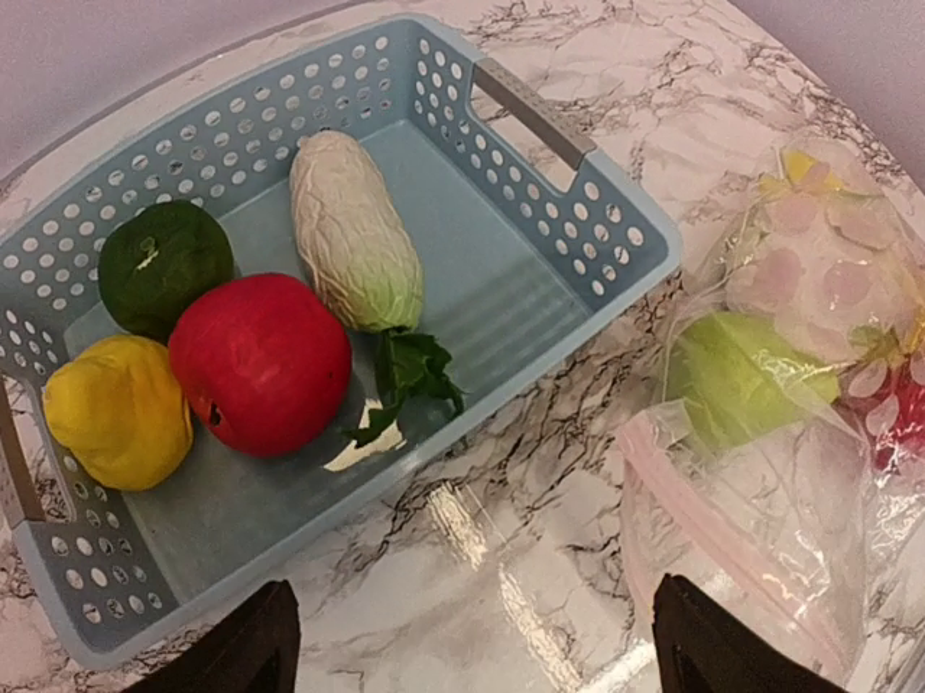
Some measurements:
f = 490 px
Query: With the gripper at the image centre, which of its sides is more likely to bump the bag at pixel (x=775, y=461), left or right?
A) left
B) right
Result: B)
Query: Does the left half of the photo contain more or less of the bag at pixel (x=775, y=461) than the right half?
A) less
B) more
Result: A)
